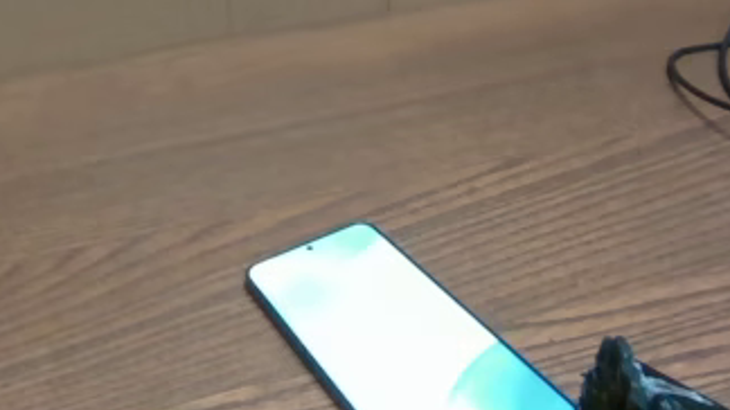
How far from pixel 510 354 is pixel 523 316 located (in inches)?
1.38

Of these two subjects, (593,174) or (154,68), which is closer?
(593,174)

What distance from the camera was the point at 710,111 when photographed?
0.523m

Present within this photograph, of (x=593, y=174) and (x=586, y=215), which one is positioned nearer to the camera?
(x=586, y=215)

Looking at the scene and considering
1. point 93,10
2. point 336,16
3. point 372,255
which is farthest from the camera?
point 336,16

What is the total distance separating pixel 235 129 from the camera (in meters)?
0.499

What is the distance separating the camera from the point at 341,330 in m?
0.340

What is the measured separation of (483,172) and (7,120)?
33.9 cm

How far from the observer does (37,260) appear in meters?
0.384

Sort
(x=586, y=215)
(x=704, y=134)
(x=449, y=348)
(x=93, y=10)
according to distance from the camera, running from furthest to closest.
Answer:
(x=93, y=10) > (x=704, y=134) > (x=586, y=215) > (x=449, y=348)

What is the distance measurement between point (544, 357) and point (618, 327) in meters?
0.041

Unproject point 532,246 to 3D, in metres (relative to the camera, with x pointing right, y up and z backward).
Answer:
(0.085, -0.020, -0.405)

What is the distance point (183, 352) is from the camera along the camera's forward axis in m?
0.335

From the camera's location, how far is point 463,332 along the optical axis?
0.342m

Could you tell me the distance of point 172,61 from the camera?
59.0 centimetres

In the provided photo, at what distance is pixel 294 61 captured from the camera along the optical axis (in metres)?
0.589

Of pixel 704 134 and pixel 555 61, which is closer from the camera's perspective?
pixel 704 134

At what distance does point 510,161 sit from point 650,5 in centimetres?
30.5

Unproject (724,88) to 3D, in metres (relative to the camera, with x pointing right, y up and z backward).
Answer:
(0.245, 0.083, -0.547)

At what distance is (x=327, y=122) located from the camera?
0.506 metres

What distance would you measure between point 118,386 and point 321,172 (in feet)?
0.619

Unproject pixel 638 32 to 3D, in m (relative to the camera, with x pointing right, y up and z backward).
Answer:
(0.220, 0.143, -0.630)

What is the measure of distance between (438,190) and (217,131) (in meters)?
0.157
